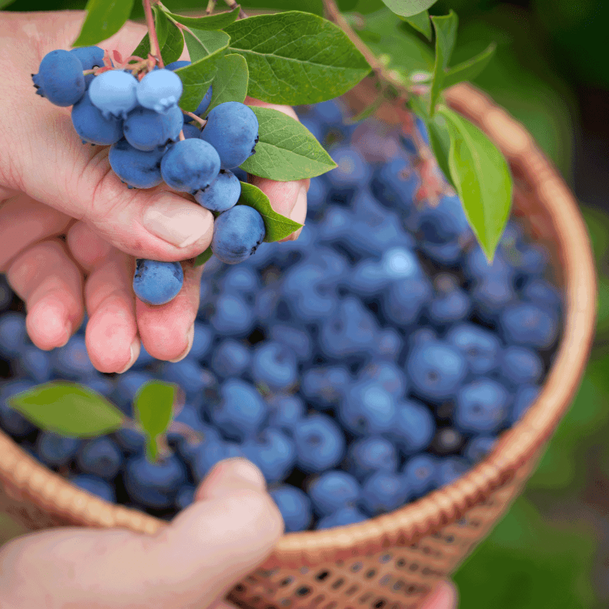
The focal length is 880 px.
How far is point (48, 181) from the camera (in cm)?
21.7
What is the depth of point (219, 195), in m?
0.20
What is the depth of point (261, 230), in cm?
19.9
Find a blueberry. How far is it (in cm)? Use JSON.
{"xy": [231, 132], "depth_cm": 18.7}
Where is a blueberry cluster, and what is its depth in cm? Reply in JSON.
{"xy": [160, 147], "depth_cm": 18.4}
